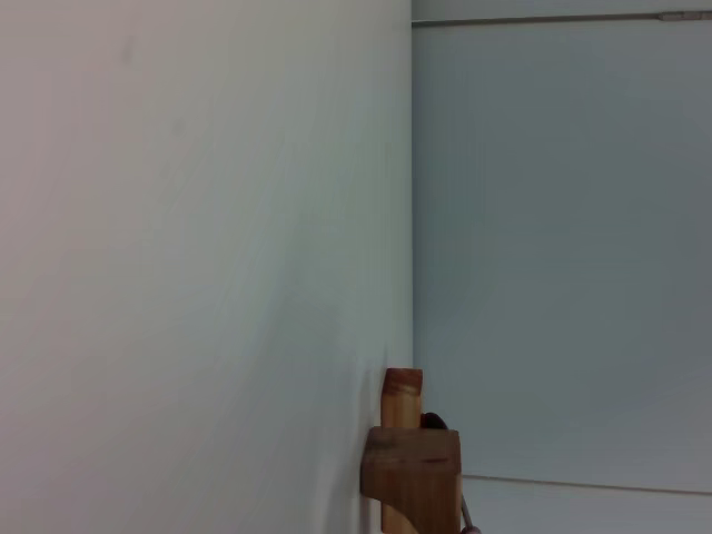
<question>How much distance separates the camera from the spot at (680, 285)?</question>
<answer>19.7 inches</answer>
<question>what is distance of the spot at (484, 112) to the camera</question>
<answer>18.6 inches</answer>
<question>Determine whether the spot at (467, 112) is positioned at a distance of less than 8 inches from the camera.</question>
<answer>No</answer>
<question>Which is closest to the camera between the spot at (340, 308) and the spot at (652, 421)?</question>
<answer>The spot at (340, 308)</answer>
<question>What is the distance between the camera and the spot at (610, 367)?</question>
<answer>21.2 inches</answer>
